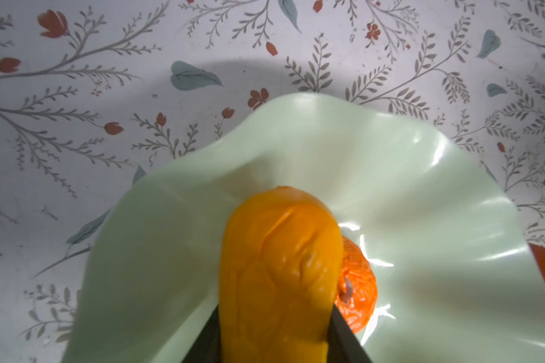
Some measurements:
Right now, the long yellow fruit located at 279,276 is 3.9 centimetres from the gripper tips.
